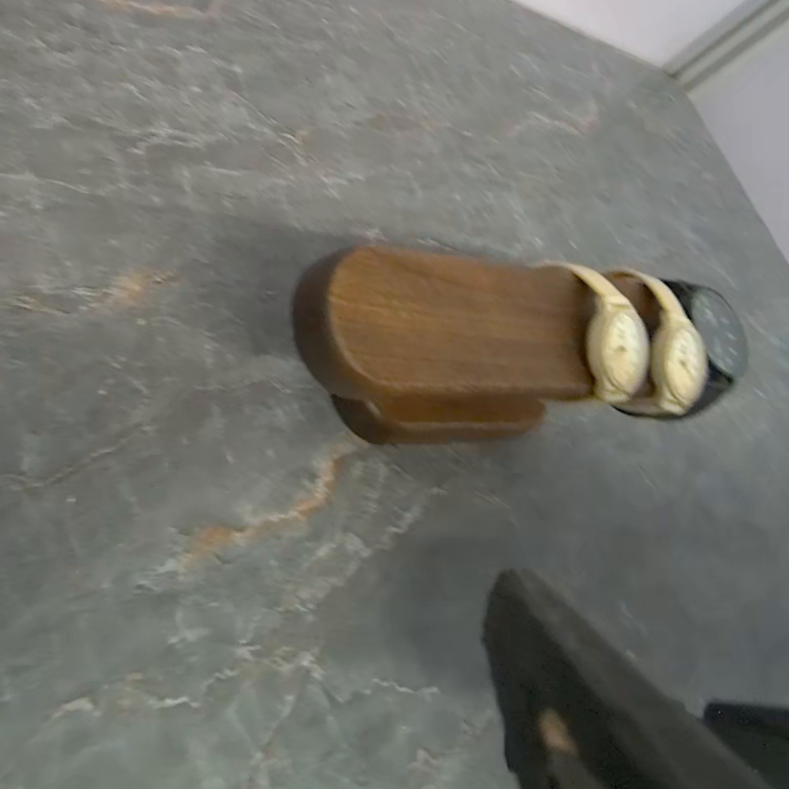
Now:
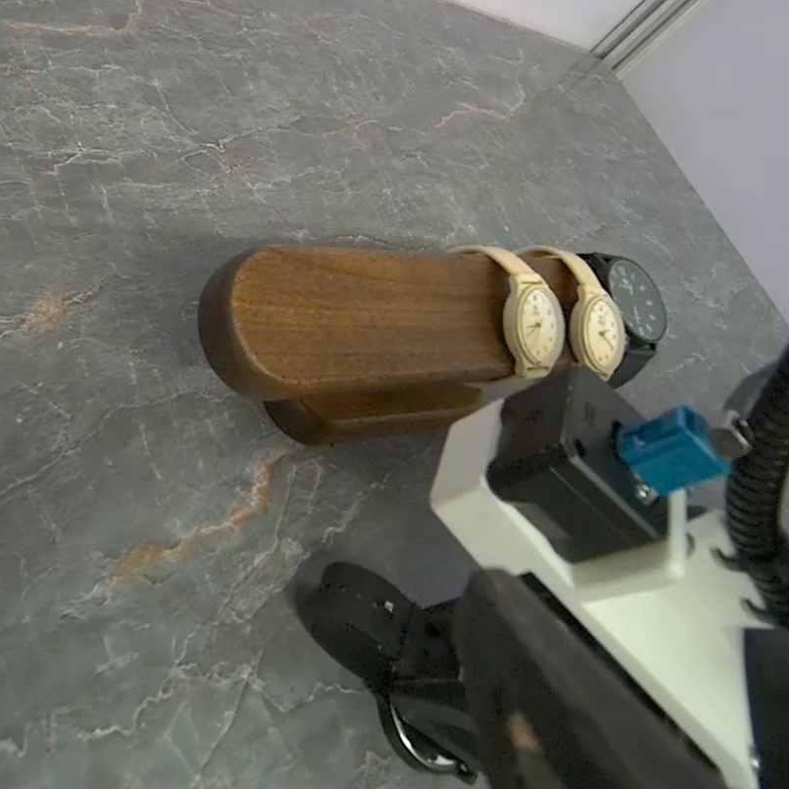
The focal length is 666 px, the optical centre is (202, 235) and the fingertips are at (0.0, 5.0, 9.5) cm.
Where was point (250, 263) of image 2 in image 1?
[349, 261]
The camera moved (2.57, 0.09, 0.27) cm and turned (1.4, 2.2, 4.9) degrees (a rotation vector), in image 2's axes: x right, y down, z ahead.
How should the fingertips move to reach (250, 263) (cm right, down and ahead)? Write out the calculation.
Match in image 1: (349, 261)
Lens distortion: small
Corrected for the turn = (349, 261) rotated by (-1.4, -2.2, -4.9) degrees = (325, 266)
Disparity in x = 325 − 250 = 75 px
Pixels from centre = 325 − 202 = 123 px
Depth = (focal length × move right − pixels from centre × move ahead) / disparity = (666 × 2.57 − 123 × 0.27) / 75 = (1711.62 − 33.21) / 75 = 1678.41 / 75 = 22.4 cm
Right of the camera = (x − centre x) × depth / focal length = (250 − 202) × 22.4 / 666 = 1.6 cm
Down from the camera = (y − centre y) × depth / focal length = (263 − 235) × 22.4 / 666 = 0.9 cm
From the fingertips = (right, down, depth) − fingertips = (1.6, 0.9, 22.4) − (0.0, 5.0, 9.5) = (1.6, -4.1, 12.9) cm
Would the fingertips close on that exact spot? no
